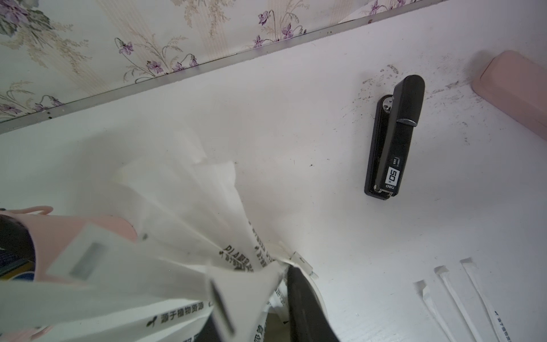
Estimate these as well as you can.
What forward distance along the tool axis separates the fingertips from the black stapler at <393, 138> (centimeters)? 16.6
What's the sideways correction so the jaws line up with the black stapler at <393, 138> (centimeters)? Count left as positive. -15.4
